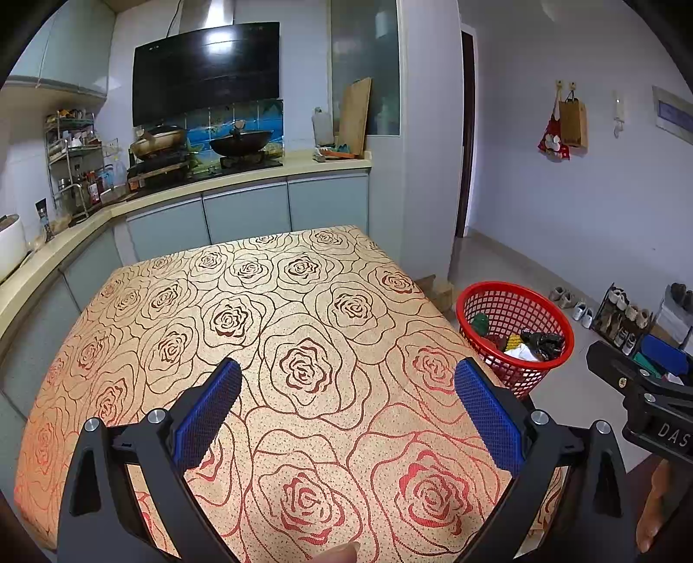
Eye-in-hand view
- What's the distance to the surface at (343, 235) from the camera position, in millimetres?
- 596 mm
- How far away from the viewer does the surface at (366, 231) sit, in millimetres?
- 1301 mm
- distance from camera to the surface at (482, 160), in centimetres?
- 196.6 cm
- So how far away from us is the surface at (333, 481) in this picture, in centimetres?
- 17.1 cm
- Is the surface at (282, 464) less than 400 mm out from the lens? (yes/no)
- yes
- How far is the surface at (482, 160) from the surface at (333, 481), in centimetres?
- 252.8 cm
